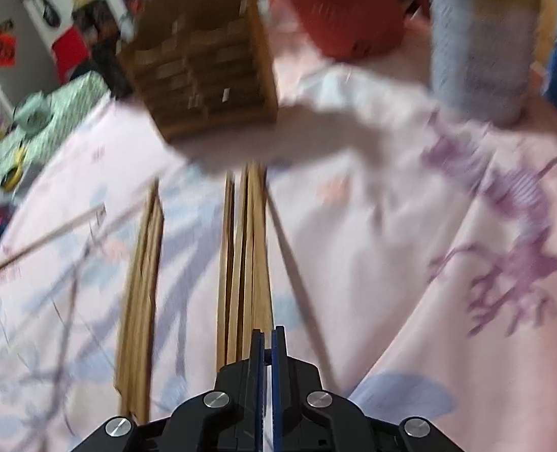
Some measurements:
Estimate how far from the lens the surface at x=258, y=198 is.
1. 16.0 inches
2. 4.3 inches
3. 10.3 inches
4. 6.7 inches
3
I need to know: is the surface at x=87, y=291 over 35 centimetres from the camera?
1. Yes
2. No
2
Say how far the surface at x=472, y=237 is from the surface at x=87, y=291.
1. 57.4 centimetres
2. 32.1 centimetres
2
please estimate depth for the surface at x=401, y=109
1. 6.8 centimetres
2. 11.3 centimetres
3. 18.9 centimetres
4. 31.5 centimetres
4
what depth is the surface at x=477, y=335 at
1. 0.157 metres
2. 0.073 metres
1
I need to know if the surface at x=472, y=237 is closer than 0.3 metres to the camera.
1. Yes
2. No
1
